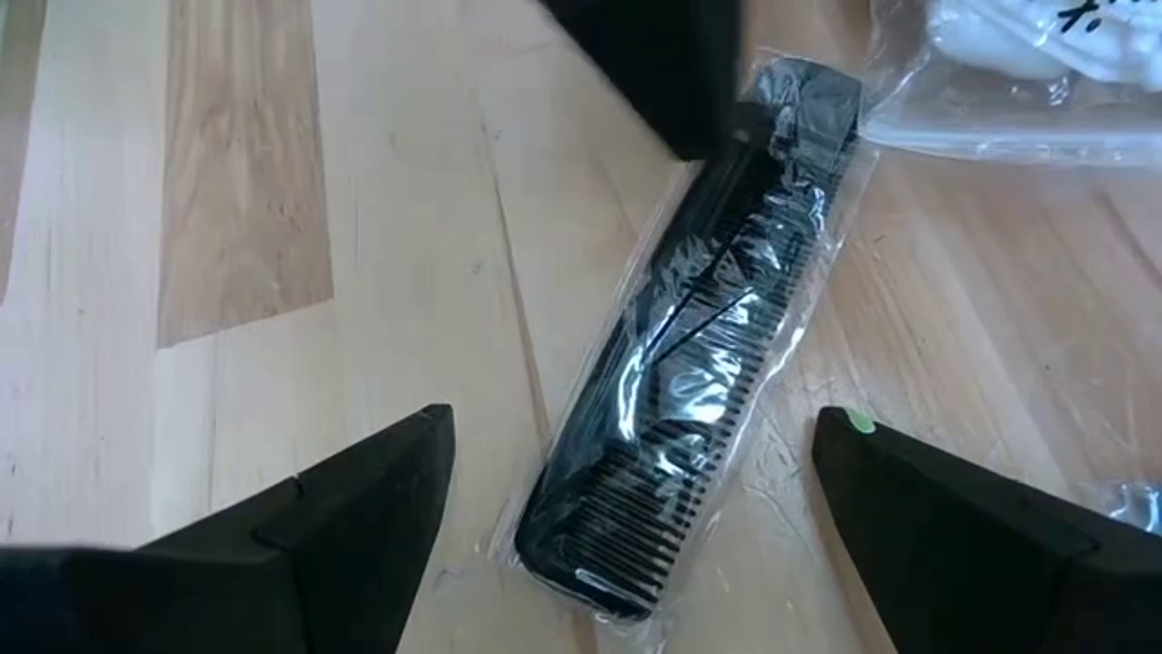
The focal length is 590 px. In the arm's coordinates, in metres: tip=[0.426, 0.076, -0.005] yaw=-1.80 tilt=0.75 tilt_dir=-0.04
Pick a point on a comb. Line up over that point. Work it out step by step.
Comb: at (630, 475)
Where the gripper would land: (641, 435)
Error right in the image ≈ -0.002 m
Error up in the image ≈ -0.008 m
Image right, in the arm's axes = (cos(yaw), sin(yaw)) = (cos(-1.80), sin(-1.80)) = (-0.227, -0.974)
Image up, in the arm's axes = (-sin(yaw), cos(yaw)) = (0.974, -0.227)
Move = error right · image right + error up · image up = -0.002 · (-0.227, -0.974) + (-0.008) · (0.974, -0.227) = (-0.007, 0.004) m
New position = tip + move = (0.426, 0.076) + (-0.007, 0.004) = (0.419, 0.080) m
Distance to move = √((-0.007)² + 0.004²) = 0.008 m
Lined up to begin with (within 0.02 m)? 0.008 < 0.02, so yes
